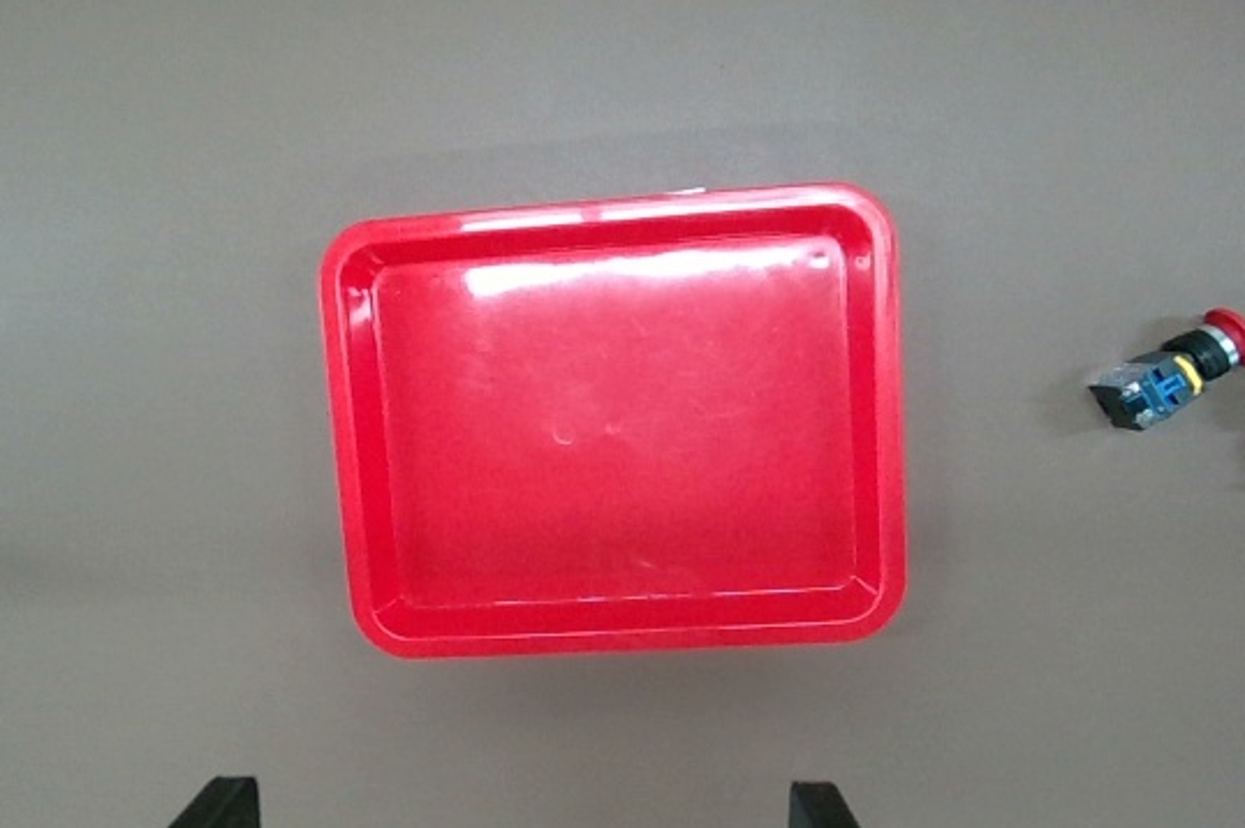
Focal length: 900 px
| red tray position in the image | x=612, y=417 |
